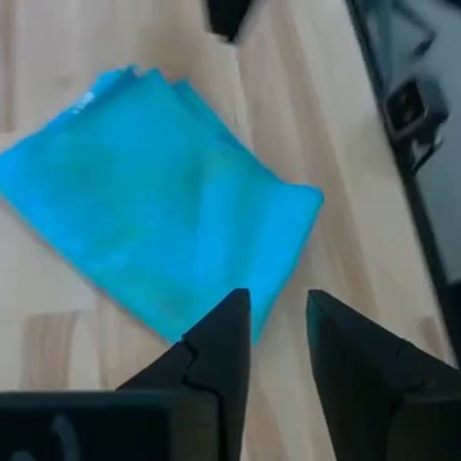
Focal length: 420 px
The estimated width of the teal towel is 19.2 cm.
